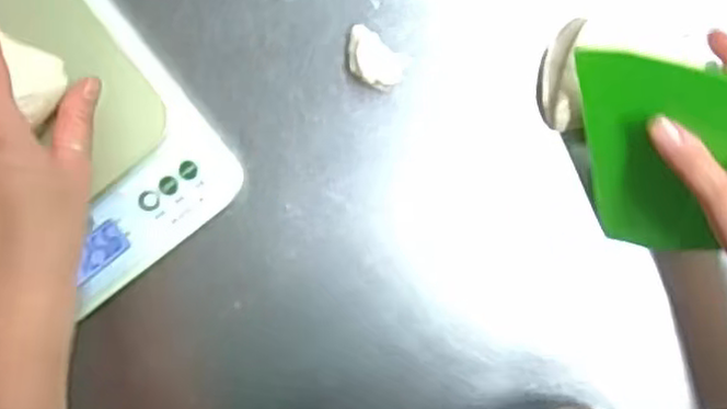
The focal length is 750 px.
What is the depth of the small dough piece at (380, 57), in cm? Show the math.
Edges: (348, 36), (402, 80)
Physical size ≈ 4.3 cm
Size in pixels = √((402 - 348)² + (80 - 36)²) = 70 px
Distance = focal length × physical size / size in pixels = 750 × 4.3 / 70 = 46.1 cm
